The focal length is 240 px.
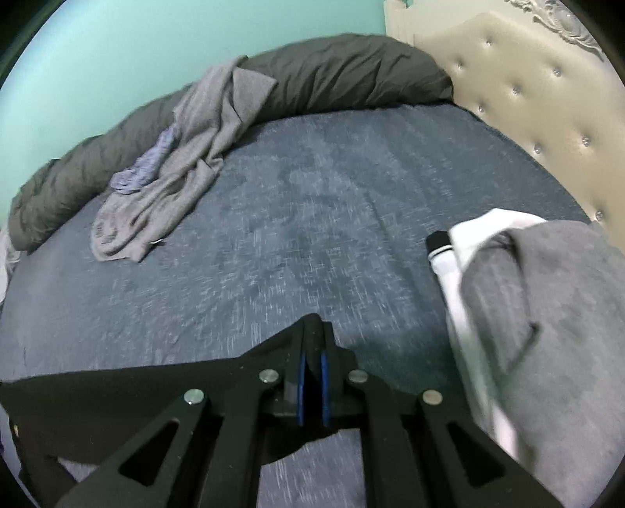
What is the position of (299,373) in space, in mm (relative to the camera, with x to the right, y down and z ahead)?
(-5, 38, 80)

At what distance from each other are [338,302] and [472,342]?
0.15 m

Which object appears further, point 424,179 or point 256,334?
point 424,179

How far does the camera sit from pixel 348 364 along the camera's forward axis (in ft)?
0.29

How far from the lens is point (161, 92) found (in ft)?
1.85

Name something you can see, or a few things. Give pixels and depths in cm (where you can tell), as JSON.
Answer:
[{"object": "black garment", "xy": [117, 399]}, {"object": "tufted headboard", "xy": [527, 102]}, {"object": "crumpled grey garment", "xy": [176, 176], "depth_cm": 42.3}]

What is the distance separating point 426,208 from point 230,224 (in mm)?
300

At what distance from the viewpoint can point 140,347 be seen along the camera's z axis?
0.827 ft

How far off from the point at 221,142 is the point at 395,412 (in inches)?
22.46

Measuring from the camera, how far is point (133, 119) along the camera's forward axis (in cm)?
48.0

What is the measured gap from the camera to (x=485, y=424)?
0.417 ft

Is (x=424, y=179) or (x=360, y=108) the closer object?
(x=424, y=179)

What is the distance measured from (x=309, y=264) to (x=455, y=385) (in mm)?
218

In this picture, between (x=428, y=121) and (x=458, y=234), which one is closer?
(x=458, y=234)

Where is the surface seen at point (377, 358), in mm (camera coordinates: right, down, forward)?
(64, 91, 217)

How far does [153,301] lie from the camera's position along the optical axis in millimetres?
294

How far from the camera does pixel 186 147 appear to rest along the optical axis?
1.518 ft

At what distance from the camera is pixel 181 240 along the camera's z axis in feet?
1.16
